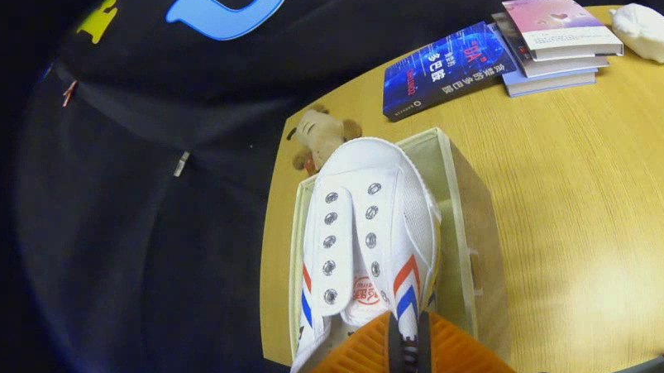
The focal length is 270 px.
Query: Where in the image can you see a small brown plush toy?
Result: (321,136)
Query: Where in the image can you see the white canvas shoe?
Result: (372,236)
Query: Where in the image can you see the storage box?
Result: (467,203)
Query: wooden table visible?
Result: yes
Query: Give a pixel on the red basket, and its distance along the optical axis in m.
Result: I can't find the red basket in this picture.
